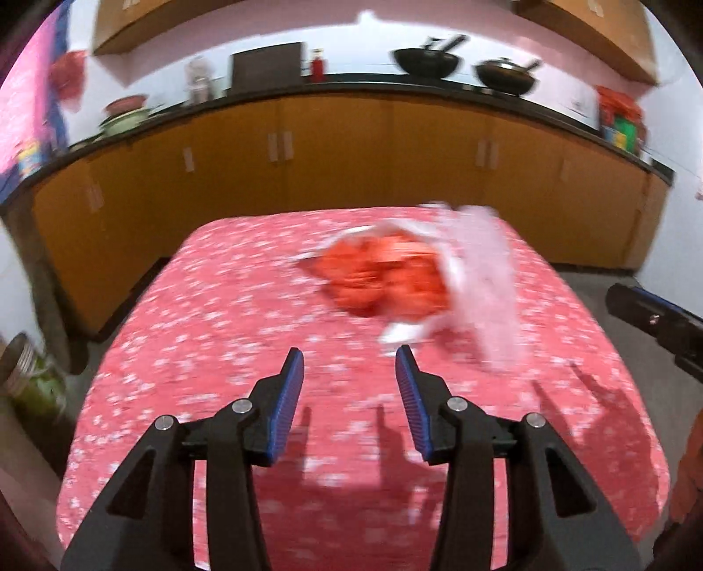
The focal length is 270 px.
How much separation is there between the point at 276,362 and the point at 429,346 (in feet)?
0.411

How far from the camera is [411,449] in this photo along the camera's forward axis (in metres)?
0.146

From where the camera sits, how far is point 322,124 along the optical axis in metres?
0.811

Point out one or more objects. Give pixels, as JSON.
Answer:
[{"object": "clear plastic bag", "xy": [487, 285]}]

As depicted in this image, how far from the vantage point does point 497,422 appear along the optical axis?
66 millimetres

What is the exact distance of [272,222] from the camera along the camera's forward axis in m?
0.399

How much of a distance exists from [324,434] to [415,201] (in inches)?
37.68

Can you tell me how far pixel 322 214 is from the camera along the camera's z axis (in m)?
0.420

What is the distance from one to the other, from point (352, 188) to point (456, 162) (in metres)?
0.402

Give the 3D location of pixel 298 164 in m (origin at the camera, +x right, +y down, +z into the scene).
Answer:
(-0.188, -0.437, 0.903)

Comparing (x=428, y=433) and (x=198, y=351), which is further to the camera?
(x=198, y=351)

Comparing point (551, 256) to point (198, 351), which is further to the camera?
point (551, 256)

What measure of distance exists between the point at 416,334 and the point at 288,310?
0.121 m

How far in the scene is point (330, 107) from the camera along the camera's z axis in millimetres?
773

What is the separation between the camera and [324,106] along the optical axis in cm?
77.2

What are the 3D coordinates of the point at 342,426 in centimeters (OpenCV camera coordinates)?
(-0.6, 9.3, 16.2)

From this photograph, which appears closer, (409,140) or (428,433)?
(428,433)

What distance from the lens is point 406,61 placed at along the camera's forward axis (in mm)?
816
